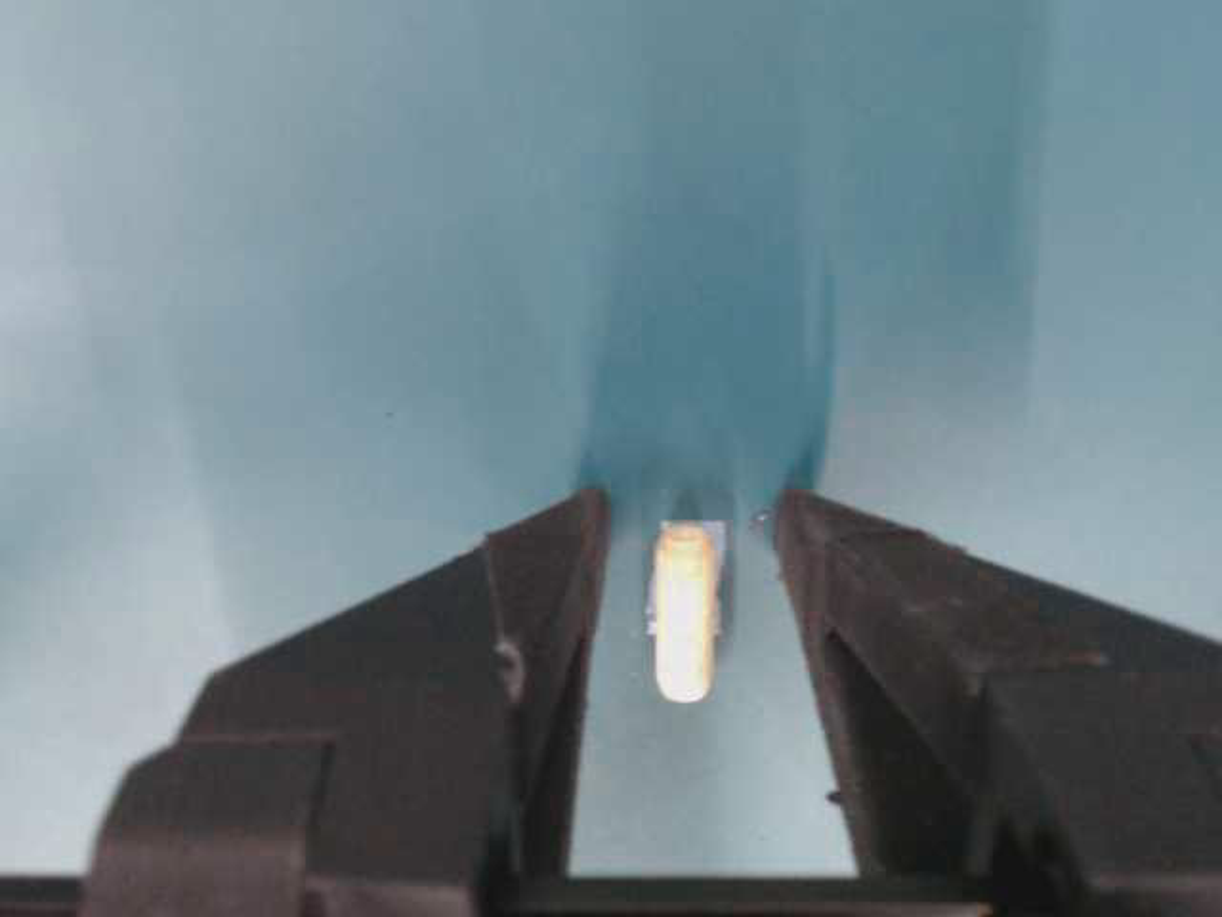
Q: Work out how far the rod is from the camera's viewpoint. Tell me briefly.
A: Approximately 15.8 cm.
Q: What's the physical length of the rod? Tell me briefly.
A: It measures roughly 2.4 cm.
